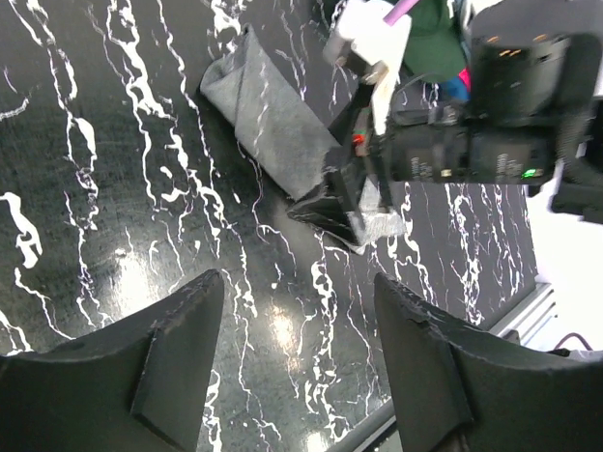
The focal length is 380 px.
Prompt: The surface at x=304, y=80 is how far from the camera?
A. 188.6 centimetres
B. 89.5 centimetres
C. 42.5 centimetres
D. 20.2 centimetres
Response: C

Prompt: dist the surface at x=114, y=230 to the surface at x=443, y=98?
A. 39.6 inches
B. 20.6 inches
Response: B

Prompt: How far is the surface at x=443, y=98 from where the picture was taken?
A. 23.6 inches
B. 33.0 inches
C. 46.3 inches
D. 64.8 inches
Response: A

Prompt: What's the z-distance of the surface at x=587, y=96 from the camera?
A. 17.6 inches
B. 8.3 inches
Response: B

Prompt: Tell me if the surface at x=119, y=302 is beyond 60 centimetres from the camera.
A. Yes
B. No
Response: B

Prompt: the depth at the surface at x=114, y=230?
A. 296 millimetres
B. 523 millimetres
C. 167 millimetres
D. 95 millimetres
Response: A

